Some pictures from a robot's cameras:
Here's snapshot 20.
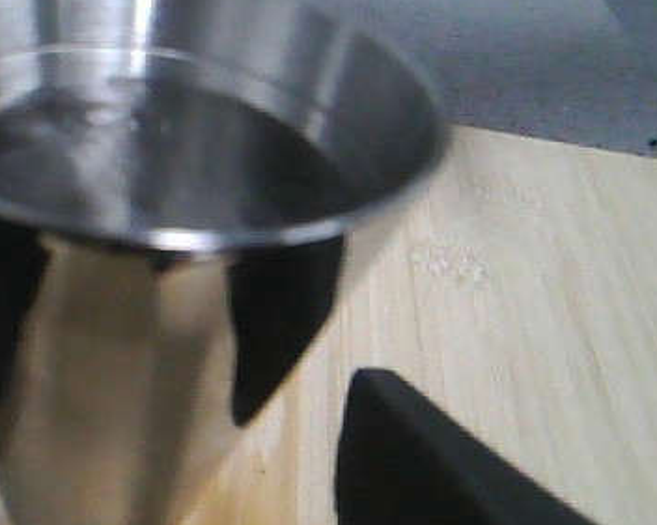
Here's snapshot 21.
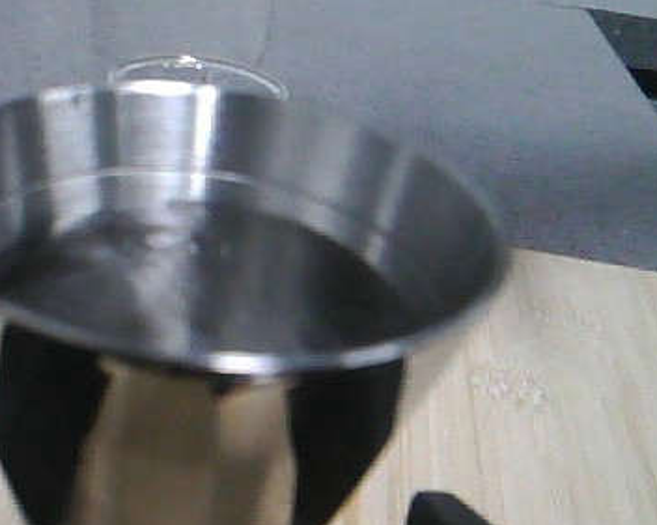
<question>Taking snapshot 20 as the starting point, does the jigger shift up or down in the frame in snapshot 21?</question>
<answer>down</answer>
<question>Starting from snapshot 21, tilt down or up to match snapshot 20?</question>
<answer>down</answer>
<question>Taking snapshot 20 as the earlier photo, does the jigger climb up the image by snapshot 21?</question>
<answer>no</answer>
